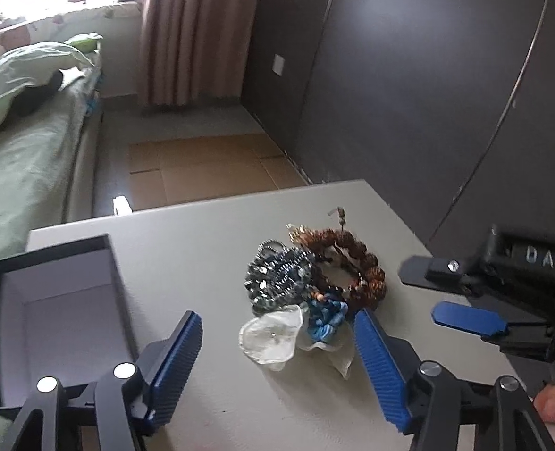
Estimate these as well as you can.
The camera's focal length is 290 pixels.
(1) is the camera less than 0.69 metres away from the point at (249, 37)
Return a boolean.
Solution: False
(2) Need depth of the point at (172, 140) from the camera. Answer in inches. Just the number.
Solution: 49.3
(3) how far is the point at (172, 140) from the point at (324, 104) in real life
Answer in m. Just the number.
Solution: 0.712
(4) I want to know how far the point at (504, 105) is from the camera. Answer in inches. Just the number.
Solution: 17.1
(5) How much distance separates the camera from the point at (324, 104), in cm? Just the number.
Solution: 99.4
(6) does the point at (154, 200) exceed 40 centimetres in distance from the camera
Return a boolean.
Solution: True
